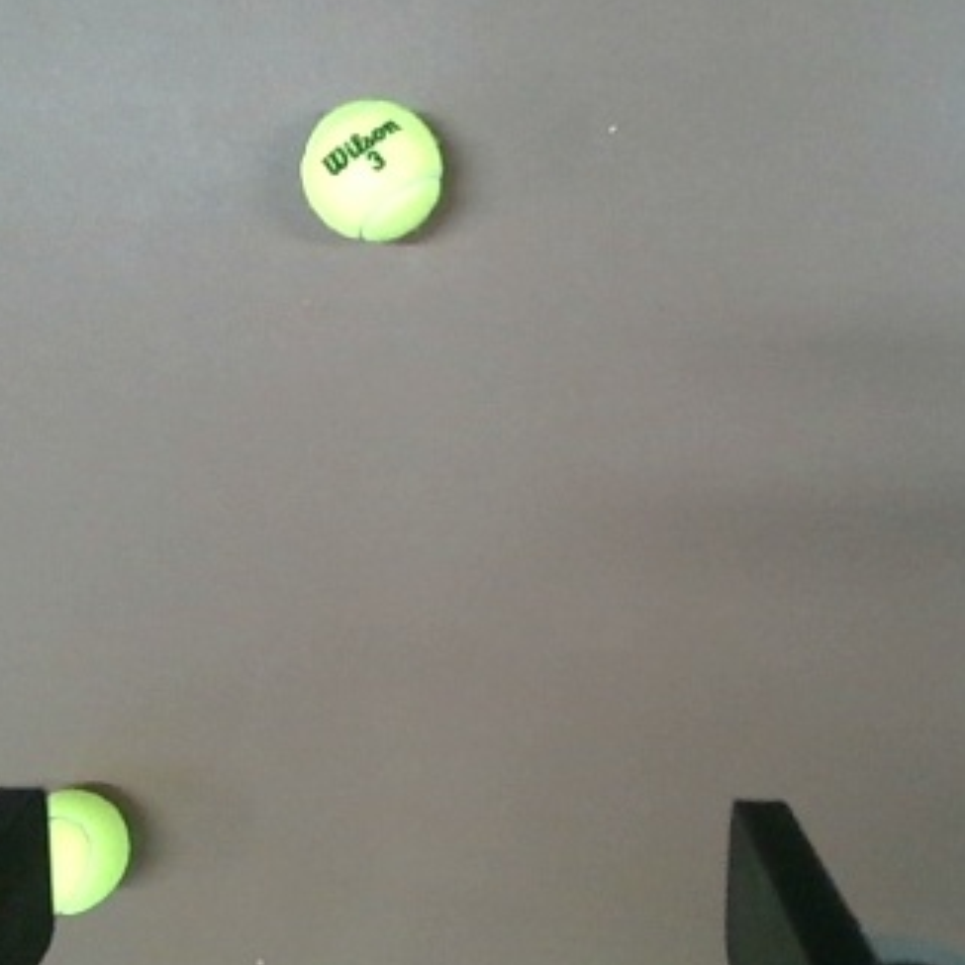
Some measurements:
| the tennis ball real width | 7.0 centimetres. |
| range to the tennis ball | 54.4 centimetres. |
